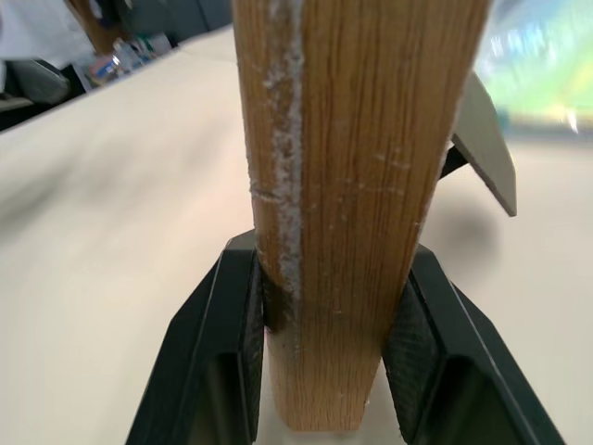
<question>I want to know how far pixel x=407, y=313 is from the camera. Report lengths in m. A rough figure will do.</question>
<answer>about 0.07 m</answer>
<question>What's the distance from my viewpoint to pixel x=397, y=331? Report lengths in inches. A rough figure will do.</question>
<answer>about 3 in</answer>
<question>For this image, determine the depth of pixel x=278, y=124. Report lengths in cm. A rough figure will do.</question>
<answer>about 5 cm</answer>
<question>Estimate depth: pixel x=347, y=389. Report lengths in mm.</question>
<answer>about 89 mm</answer>
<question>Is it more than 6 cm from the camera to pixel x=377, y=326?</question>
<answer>yes</answer>
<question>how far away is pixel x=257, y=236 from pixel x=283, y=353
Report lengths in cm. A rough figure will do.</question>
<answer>about 3 cm</answer>
